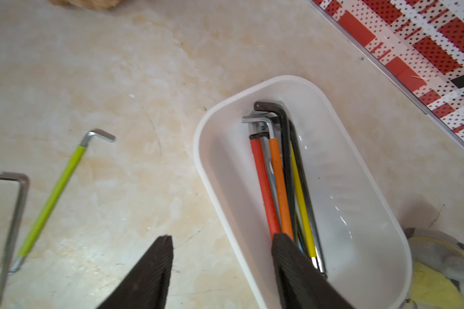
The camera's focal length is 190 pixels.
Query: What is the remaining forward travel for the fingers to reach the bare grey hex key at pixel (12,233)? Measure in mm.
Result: 77 mm
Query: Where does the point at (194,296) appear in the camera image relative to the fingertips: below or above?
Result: below
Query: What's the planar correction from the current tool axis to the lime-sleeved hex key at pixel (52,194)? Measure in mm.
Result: left 193 mm, down 56 mm
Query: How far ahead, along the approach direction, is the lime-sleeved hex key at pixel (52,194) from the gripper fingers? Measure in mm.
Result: 104 mm
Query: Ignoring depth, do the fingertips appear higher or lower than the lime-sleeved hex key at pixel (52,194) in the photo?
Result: lower
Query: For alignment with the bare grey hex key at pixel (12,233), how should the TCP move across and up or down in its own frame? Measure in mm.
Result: left 226 mm, down 83 mm
